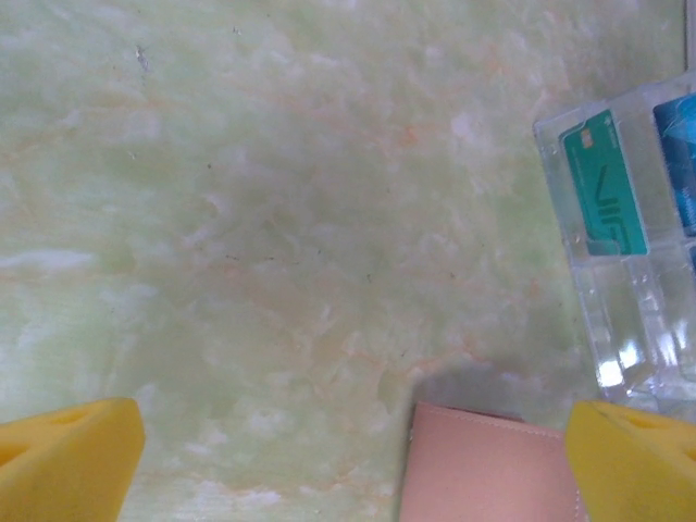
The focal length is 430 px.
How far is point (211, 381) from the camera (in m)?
0.173
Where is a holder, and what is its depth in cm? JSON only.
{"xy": [489, 468], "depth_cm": 17.9}
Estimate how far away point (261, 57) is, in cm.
20.0
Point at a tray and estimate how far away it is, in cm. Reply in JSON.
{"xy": [636, 326], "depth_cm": 30.6}
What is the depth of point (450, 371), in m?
0.230
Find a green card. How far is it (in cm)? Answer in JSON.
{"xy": [604, 190], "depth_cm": 26.6}
